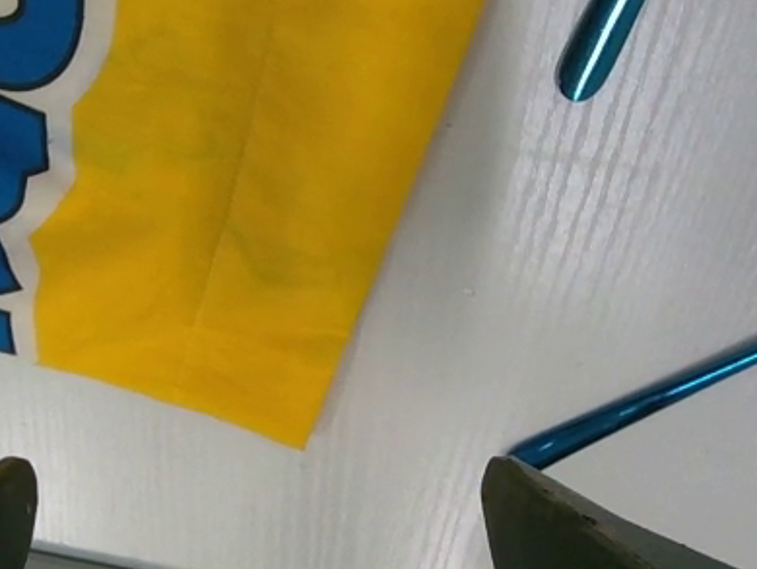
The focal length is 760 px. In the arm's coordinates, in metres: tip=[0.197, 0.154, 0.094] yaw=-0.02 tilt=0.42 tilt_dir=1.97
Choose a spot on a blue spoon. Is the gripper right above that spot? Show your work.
Blue spoon: at (600, 35)
Where the gripper would land: (307, 308)
Gap right in the image ~ 0.065 m
Gap up in the image ~ 0.073 m
Image right, in the arm's axes = (cos(yaw), sin(yaw)) = (cos(-0.02), sin(-0.02)) = (1.000, -0.020)
Image up, in the arm's axes = (-sin(yaw), cos(yaw)) = (0.020, 1.000)
Move = gap right * image right + gap up * image up = 0.065 * (1.000, -0.020) + 0.073 * (0.020, 1.000) = (0.066, 0.072) m
New position = tip + move = (0.197, 0.154) + (0.066, 0.072) = (0.263, 0.226) m
Distance to move = sqrt(0.066**2 + 0.072**2) = 0.098 m
Lined up (within 0.02 m)? 0.098 >= 0.02, so no
